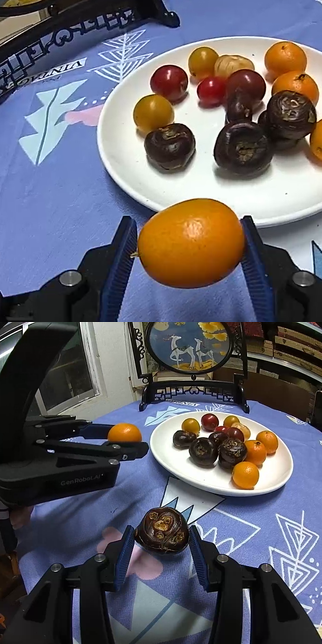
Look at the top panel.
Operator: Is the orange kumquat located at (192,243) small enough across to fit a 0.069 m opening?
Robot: yes
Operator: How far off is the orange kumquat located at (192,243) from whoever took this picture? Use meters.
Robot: 0.092
